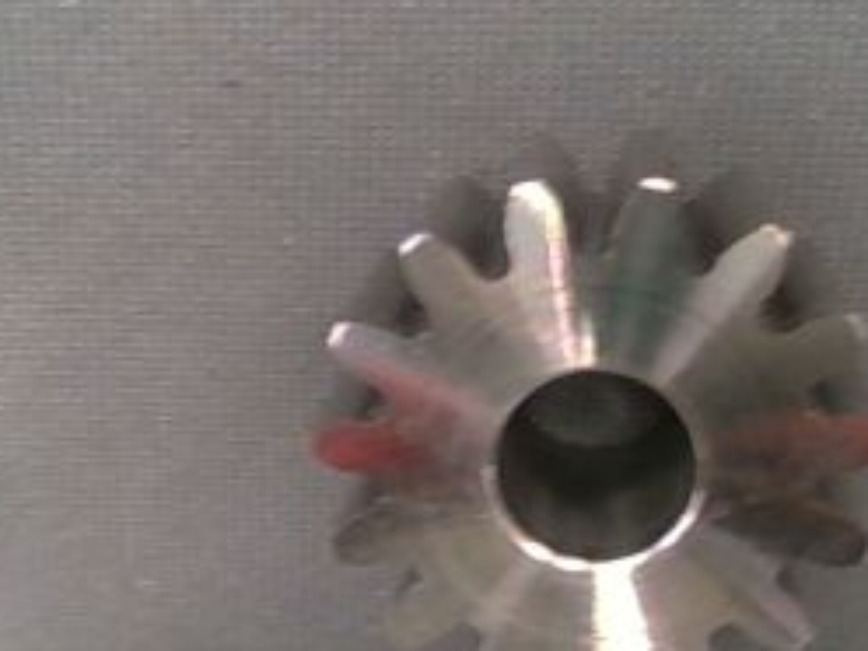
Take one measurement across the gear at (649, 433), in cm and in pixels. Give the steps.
True size ~ 3.3 cm
Endpoints: (370, 496), (817, 396)
Size in pixels = sqrt((817 - 370)**2 + (496 - 396)**2) = 458 px
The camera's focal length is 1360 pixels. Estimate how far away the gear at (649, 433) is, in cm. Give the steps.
Distance = focal length * true size / size in pixels = 1360 * 3.3 / 458 = 9.8 cm
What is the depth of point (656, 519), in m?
0.103
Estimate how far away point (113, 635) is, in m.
0.136
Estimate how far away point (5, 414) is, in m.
0.128
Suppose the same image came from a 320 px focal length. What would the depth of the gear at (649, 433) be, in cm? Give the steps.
Distance = focal length * true size / size in pixels = 320 * 3.3 / 458 = 2.3 cm
